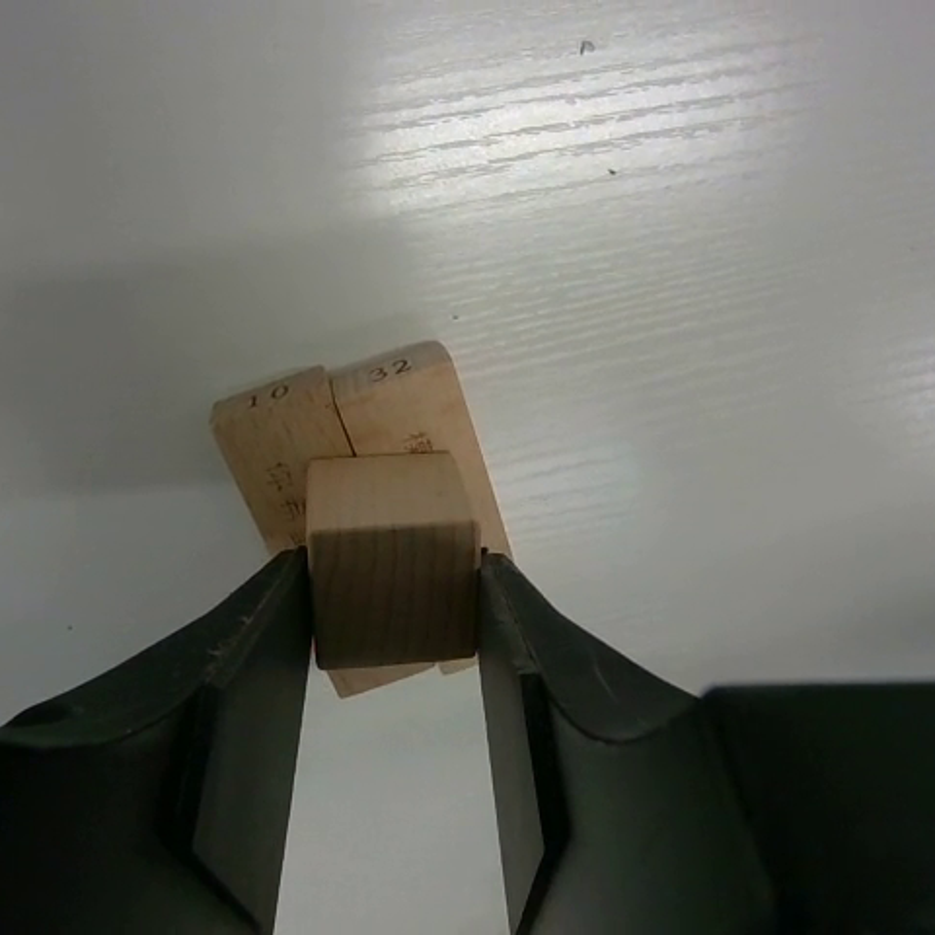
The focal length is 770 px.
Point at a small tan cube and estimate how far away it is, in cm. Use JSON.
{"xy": [390, 521], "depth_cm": 13.3}
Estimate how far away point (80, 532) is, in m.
0.167
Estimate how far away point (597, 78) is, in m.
0.144
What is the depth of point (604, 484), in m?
0.182
